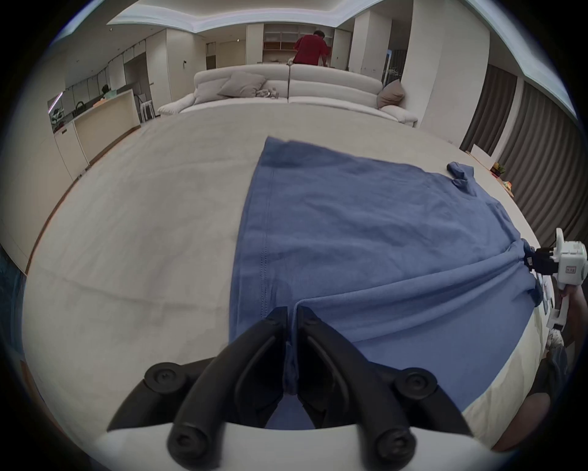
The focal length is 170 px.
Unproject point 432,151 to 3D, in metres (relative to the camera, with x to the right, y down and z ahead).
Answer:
(0.467, -0.288, 0.418)

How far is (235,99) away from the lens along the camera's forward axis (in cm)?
129.2

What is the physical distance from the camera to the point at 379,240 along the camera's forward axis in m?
0.18

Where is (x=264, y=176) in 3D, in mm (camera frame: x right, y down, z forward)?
(-38, -76, 210)

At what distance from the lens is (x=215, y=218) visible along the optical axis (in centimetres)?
16.1

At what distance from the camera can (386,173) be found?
243 mm

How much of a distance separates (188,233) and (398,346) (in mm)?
228

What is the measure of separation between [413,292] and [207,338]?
0.19 meters

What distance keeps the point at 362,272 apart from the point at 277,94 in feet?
6.09

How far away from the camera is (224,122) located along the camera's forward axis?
37.6 centimetres

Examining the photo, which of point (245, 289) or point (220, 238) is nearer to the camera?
point (245, 289)

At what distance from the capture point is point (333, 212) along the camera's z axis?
18.7 centimetres

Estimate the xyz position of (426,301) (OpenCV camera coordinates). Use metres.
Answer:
(0.143, 0.071, 0.143)

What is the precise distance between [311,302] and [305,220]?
0.09m

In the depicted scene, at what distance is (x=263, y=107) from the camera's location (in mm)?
505

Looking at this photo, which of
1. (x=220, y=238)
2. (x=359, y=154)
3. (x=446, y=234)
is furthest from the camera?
(x=359, y=154)

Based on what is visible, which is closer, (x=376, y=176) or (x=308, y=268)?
(x=308, y=268)

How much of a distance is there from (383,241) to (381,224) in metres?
0.02

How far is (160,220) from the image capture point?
156mm

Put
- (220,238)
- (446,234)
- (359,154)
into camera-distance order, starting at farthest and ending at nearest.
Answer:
(359,154), (446,234), (220,238)

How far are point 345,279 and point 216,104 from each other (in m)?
1.85

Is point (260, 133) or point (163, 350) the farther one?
point (260, 133)

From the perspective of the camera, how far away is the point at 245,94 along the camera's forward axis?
131.1cm
